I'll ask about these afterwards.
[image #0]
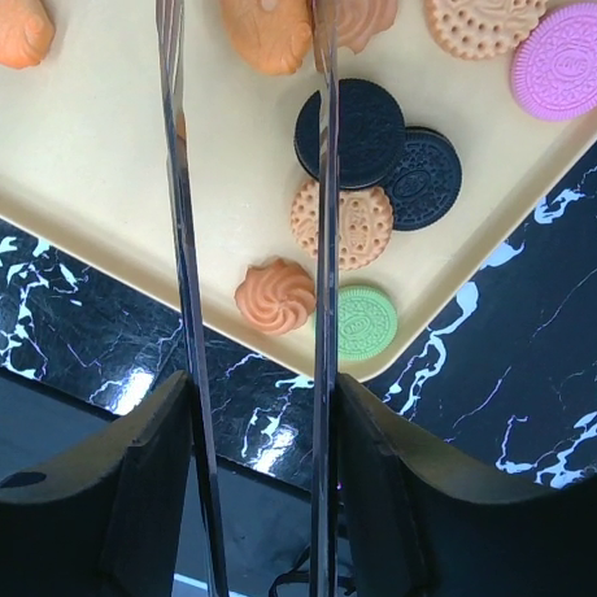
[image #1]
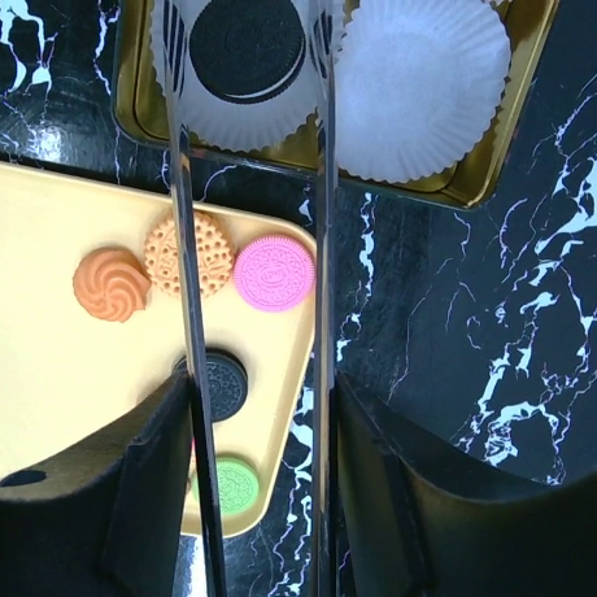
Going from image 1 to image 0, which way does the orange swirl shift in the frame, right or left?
right
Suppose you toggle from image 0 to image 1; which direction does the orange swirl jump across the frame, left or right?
left
